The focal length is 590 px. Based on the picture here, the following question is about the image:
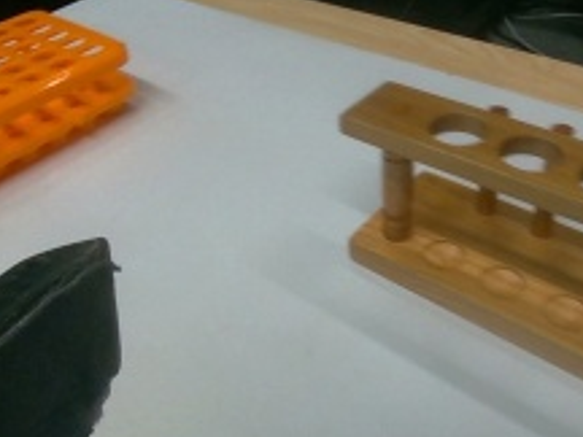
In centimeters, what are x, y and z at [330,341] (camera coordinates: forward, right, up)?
(25.9, 1.8, -5.5)

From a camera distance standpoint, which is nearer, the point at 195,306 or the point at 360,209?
the point at 195,306

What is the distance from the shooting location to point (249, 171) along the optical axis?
0.36 metres

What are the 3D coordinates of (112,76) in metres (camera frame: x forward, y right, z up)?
(0.426, -0.125, 0.100)

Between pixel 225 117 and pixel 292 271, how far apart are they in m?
0.16

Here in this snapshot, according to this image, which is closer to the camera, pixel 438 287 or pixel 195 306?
pixel 438 287

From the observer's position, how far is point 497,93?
39.3 cm

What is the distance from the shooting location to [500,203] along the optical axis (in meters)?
0.29

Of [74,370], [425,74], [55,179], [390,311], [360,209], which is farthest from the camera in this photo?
[425,74]

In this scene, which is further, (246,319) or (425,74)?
(425,74)

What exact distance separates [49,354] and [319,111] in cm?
34.7

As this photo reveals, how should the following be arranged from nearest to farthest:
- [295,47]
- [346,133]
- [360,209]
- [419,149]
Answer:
1. [419,149]
2. [346,133]
3. [360,209]
4. [295,47]

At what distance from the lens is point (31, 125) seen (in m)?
0.40

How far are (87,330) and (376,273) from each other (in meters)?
0.22

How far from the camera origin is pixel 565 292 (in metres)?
0.24

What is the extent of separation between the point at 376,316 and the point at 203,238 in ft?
0.35

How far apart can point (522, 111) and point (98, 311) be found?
0.35 metres

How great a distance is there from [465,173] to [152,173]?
222 millimetres

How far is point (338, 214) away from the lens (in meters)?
0.32

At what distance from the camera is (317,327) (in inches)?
10.46

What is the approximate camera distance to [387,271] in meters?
0.28

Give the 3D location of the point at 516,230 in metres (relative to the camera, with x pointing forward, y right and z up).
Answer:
(0.273, 0.108, -0.006)

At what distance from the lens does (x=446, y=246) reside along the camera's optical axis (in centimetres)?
27.3
